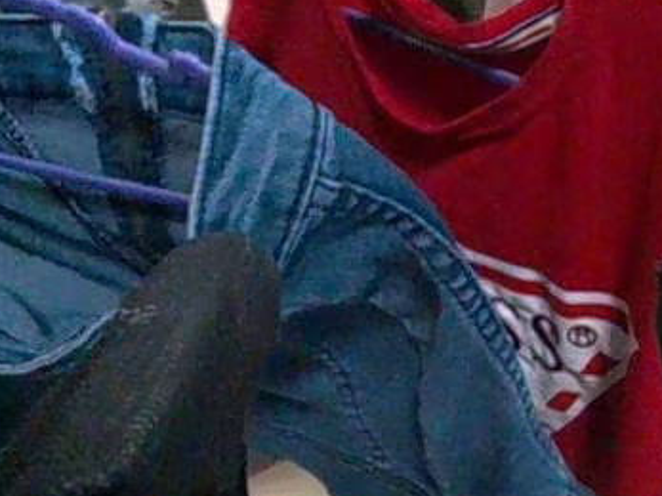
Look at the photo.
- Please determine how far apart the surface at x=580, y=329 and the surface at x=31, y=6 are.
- 26.8 cm
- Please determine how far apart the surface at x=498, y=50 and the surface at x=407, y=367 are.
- 13.9 cm
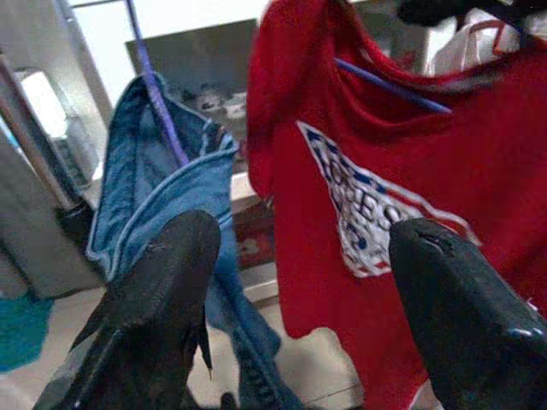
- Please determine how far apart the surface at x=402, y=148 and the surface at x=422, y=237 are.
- 25.2 cm
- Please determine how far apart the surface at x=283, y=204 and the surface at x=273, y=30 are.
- 25.4 cm
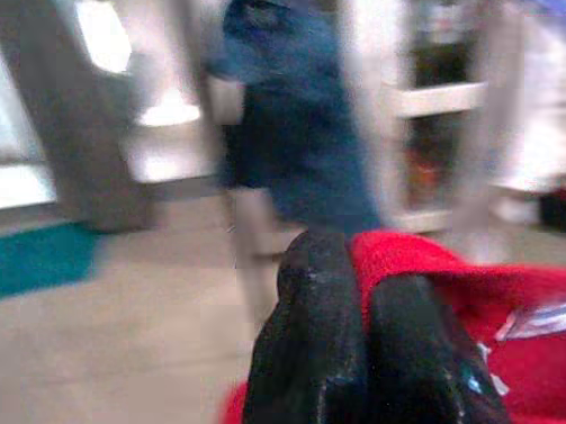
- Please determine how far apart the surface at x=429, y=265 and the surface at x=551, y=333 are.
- 4.0 cm
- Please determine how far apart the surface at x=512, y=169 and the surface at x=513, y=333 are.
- 71.1 cm
